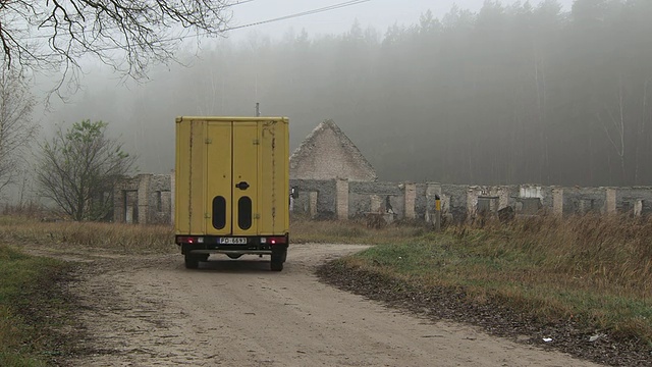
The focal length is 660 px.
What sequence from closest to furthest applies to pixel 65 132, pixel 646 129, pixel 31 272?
pixel 31 272 → pixel 65 132 → pixel 646 129

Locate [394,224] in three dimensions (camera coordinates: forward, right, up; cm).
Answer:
(3597, 376, -226)

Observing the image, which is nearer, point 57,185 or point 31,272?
point 31,272

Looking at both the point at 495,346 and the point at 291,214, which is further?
the point at 291,214

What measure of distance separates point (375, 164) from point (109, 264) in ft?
211

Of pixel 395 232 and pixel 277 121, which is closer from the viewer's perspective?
pixel 277 121

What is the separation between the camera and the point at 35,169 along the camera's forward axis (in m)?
37.7

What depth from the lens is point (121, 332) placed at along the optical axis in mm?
7812

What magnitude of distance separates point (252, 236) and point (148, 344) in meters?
7.23

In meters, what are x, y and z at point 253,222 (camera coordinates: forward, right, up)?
(14.46, -1.60, -0.86)

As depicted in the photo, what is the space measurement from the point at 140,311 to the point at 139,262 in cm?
797

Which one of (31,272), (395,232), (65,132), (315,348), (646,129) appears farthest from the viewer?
(646,129)

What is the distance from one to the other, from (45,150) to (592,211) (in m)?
28.0

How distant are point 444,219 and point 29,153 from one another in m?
32.3

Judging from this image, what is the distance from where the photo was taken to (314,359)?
6.66 m

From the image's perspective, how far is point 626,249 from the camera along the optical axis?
14.2 meters

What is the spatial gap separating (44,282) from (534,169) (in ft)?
227

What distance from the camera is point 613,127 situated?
68750mm

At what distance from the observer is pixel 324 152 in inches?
1706

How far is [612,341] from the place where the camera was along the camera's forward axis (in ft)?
24.8

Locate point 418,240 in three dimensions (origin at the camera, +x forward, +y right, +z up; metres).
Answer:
(20.88, 2.92, -1.79)

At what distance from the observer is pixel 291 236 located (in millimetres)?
28344

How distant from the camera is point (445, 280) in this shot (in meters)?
11.9
